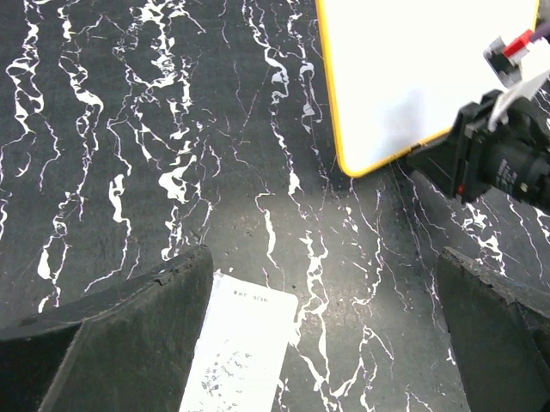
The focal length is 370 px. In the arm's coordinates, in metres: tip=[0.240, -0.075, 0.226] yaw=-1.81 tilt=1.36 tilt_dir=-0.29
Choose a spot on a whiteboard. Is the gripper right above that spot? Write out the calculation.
Whiteboard: at (407, 69)
Going straight down, the gripper lands at: (265, 334)
Error right in the picture ≈ 0.110 m
Error up in the picture ≈ 0.243 m
Picture right, in the arm's axes = (cos(yaw), sin(yaw)) = (cos(-1.81), sin(-1.81)) = (-0.237, -0.972)
Picture up, in the arm's axes = (-sin(yaw), cos(yaw)) = (0.972, -0.237)
Move = error right * picture right + error up * picture up = 0.110 * (-0.237, -0.972) + 0.243 * (0.972, -0.237) = (0.210, -0.165) m
Goal = tip + move = (0.240, -0.075) + (0.210, -0.165) = (0.450, -0.240) m
Distance to move = sqrt(0.210^2 + (-0.165)^2) = 0.267 m
Lined up (within 0.02 m)? 0.267 >= 0.02, so no
